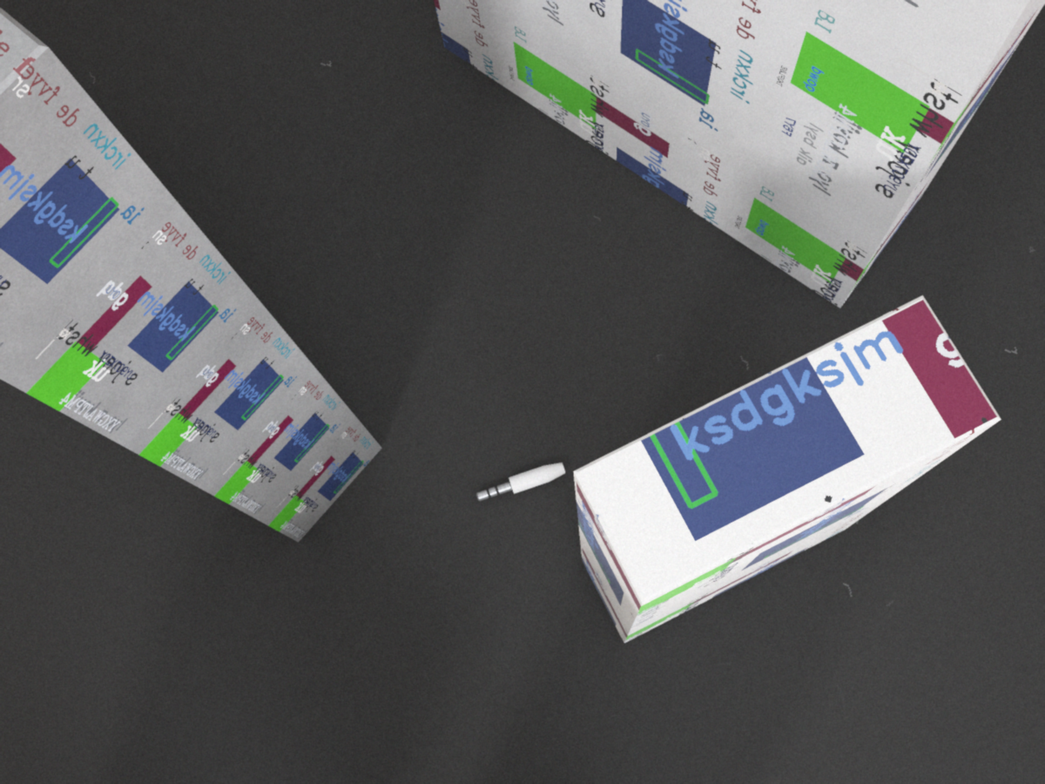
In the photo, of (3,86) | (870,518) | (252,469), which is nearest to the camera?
(3,86)

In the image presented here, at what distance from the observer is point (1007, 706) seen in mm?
433

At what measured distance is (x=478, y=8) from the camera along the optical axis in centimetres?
45.9

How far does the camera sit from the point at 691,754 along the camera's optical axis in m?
0.435

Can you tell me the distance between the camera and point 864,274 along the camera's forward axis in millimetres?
474

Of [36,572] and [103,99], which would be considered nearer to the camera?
[36,572]

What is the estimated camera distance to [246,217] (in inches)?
19.71

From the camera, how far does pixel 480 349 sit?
48.0cm

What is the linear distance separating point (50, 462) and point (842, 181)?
0.323 m

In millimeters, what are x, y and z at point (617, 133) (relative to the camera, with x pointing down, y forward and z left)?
(-103, 473, -38)

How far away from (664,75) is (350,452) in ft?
0.578

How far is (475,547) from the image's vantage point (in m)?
0.459

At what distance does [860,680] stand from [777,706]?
0.032 metres

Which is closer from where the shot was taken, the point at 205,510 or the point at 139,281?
the point at 139,281

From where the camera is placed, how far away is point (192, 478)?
1.113ft

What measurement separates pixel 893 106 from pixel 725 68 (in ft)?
0.204

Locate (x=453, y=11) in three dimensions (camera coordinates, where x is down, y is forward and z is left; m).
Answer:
(-0.152, 0.477, 0.028)
